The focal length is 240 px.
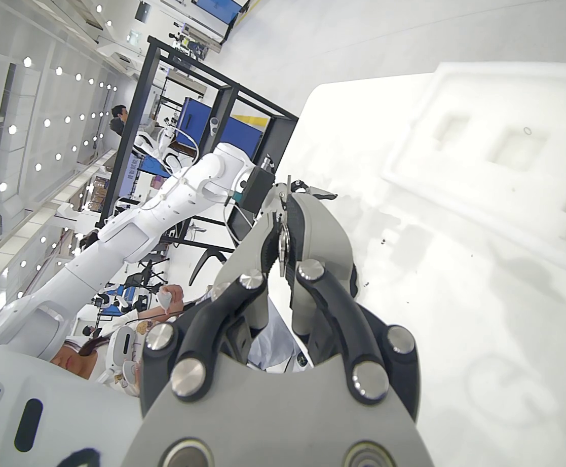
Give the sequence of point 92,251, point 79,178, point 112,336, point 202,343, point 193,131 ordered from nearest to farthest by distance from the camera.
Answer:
point 202,343
point 92,251
point 112,336
point 193,131
point 79,178

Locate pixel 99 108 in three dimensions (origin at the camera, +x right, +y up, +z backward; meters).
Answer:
(-4.276, 2.879, -5.228)

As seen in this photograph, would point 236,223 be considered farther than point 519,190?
Yes

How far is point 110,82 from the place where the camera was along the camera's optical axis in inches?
201.51

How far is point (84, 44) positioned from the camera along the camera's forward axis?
4.429 meters

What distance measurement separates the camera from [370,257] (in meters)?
0.449

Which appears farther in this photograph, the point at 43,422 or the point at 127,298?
the point at 127,298

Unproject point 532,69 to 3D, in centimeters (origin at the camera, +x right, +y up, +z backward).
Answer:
(31.2, 20.2, -24.8)

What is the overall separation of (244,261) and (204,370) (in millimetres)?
45

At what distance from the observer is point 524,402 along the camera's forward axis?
0.243m

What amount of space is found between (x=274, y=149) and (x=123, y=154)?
680 mm

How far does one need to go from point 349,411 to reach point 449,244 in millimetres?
363

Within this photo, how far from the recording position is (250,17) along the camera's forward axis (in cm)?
391.8

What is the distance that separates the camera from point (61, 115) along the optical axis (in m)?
4.632

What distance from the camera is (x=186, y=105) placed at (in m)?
1.753

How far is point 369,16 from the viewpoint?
4.724 ft

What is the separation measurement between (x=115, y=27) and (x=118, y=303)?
5705 mm

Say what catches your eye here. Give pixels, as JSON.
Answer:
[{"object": "small metal key", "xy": [281, 246]}]
